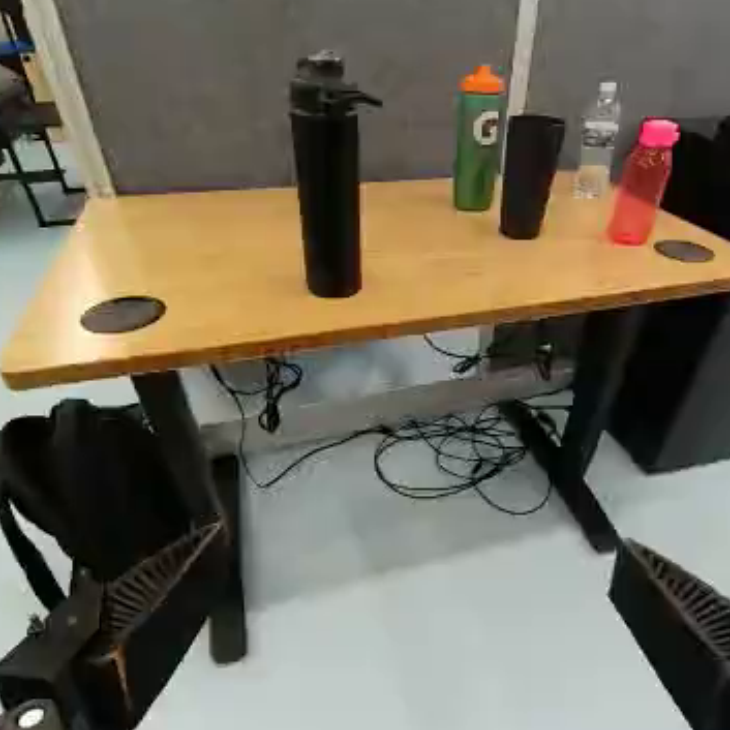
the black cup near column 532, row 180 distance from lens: 762 mm
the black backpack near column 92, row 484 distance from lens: 882 mm
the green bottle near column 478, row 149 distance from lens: 861 mm
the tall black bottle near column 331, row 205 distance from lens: 569 mm
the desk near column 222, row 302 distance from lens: 630 mm
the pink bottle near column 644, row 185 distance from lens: 762 mm
